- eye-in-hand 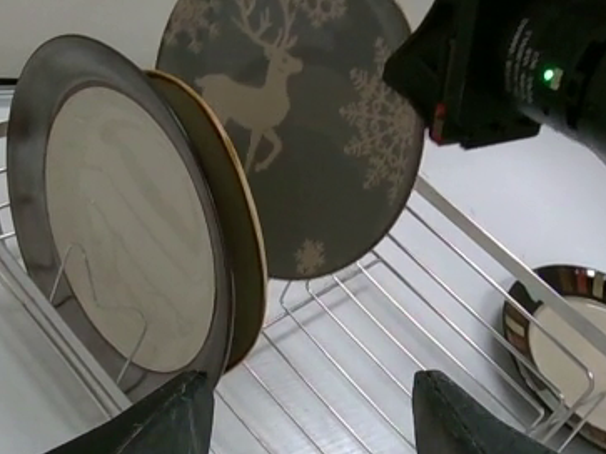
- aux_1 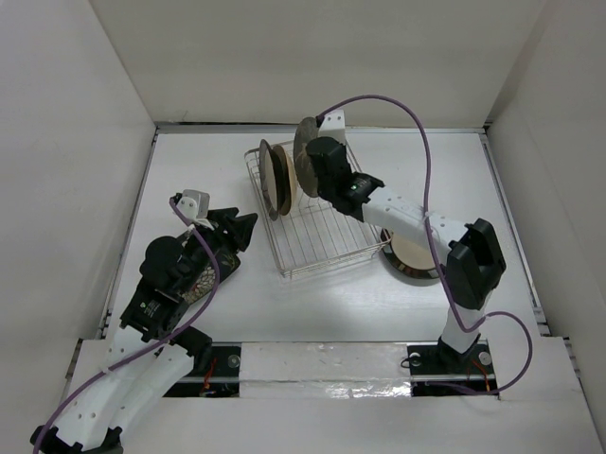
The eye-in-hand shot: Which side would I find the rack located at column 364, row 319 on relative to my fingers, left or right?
right
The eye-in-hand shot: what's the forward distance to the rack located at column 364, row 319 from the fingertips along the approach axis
26.7 centimeters
